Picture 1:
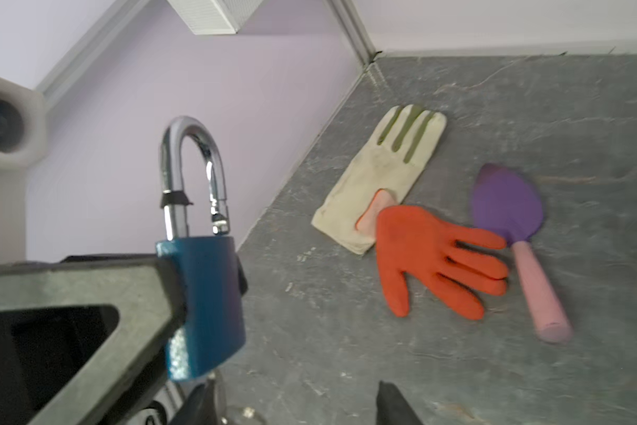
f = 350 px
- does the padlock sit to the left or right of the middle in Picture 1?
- left
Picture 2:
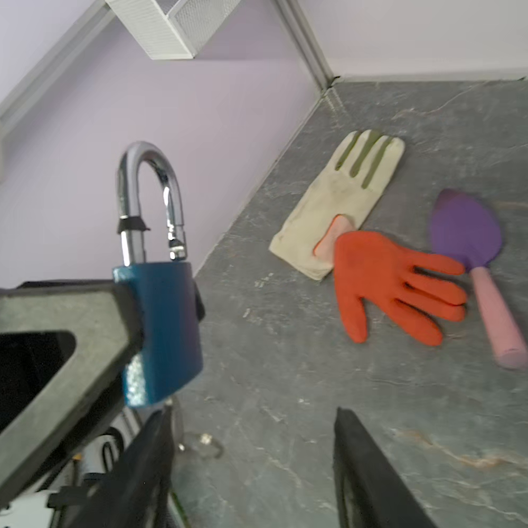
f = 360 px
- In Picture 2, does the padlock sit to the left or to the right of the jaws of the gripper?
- left
